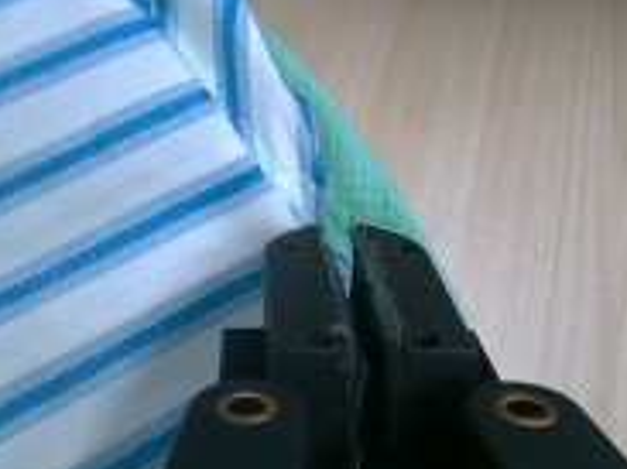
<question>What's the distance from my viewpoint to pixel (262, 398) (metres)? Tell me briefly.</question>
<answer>The z-distance from the camera to pixel (262, 398) is 0.070 m.</answer>
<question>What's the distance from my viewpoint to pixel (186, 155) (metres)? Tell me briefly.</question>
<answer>The distance from the camera to pixel (186, 155) is 0.147 m.</answer>
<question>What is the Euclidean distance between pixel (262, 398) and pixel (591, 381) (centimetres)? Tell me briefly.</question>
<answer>Pixel (262, 398) and pixel (591, 381) are 11.6 cm apart.</answer>
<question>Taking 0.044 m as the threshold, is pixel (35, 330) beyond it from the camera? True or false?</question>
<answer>true</answer>
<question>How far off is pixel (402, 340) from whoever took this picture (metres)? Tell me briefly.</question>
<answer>The depth of pixel (402, 340) is 0.076 m.</answer>
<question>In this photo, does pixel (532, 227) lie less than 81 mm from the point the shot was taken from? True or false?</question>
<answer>false</answer>
